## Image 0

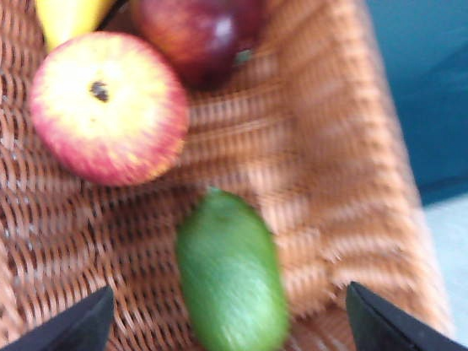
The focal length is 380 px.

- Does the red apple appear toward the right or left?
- left
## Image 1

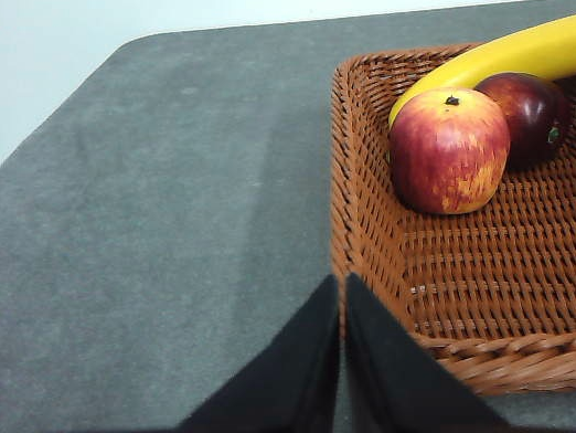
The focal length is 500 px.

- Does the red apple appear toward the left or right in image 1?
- right
